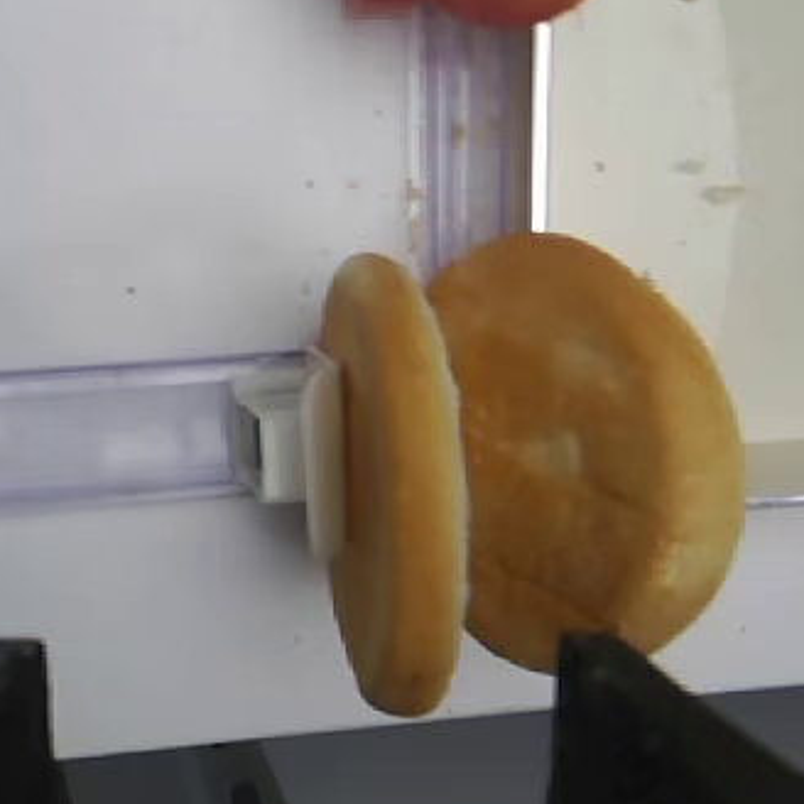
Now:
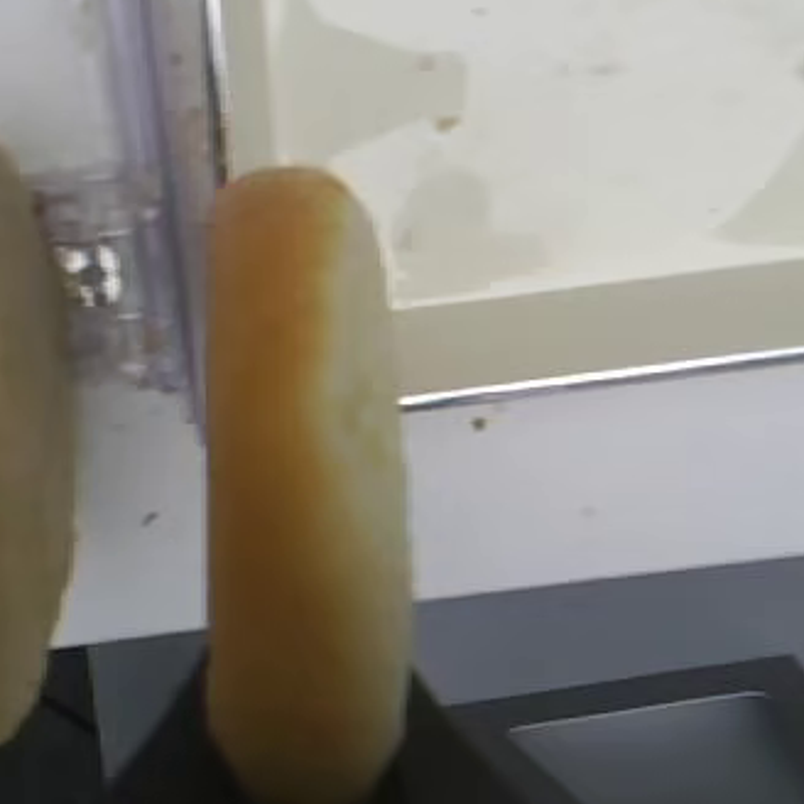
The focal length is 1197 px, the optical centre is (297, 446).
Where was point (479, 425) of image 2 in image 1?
hidden
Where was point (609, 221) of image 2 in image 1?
[759, 390]
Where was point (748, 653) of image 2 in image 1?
out of view
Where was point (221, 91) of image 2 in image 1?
hidden
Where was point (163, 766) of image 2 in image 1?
on the gripper
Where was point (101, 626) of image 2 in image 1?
[358, 709]
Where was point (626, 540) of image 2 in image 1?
[764, 646]
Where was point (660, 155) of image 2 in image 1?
[794, 344]
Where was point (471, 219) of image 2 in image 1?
hidden
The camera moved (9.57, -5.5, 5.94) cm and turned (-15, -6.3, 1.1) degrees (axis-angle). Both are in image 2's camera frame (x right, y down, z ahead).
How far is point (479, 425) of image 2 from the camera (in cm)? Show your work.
In image 1: hidden, so can't triangulate
Depth ≈ 24.9 cm
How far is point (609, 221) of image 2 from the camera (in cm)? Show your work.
In image 1: (759, 390)
Lens distortion: small
Without the rotation = (759, 390) rotated by (15, 6.3, -1.1) degrees = (942, 41)
Shift in x = 942 − 609 = 333 px
Pixels from centre = 942 − 297 = 645 px
Depth = (focal length × move right − pixels from centre × move ahead) / shift = (1197 × 9.57 − 645 × 5.94) / 333 = (11455.29 − 3831.3) / 333 = 7623.99 / 333 = 22.9 cm
